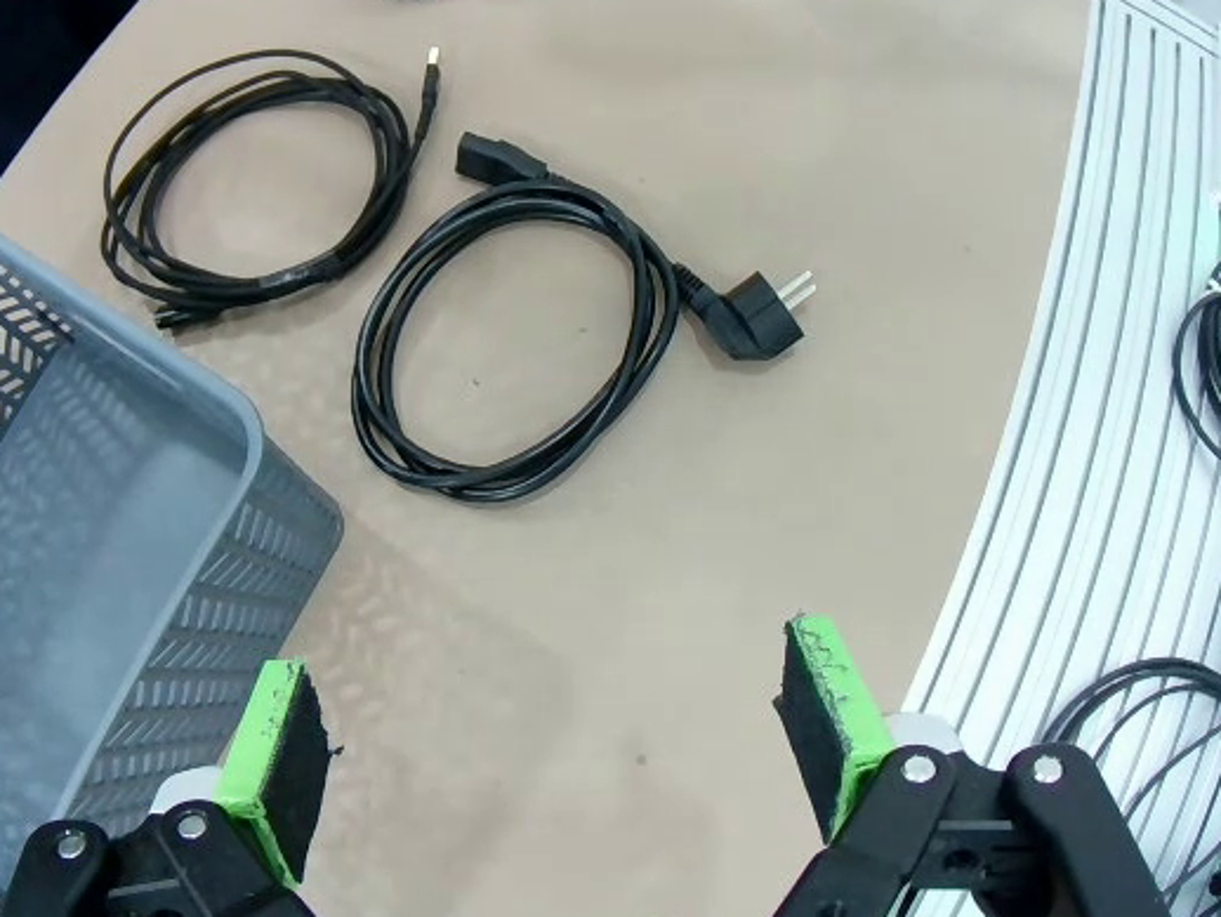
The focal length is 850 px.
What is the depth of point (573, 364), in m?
0.398
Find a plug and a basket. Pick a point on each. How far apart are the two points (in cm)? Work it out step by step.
Plug: pixel (748, 321), depth ≈ 37.0 cm
Basket: pixel (114, 541), depth ≈ 38.3 cm
Difference across the image ≈ 32.2 cm
Depth difference = 38.3 - 37.0 = 1.3 cm
Total distance = √(difference across the image² + depth difference²) = √(32.2² + 1.3²) = 32.2 cm
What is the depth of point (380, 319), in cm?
40.0
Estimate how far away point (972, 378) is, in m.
0.383
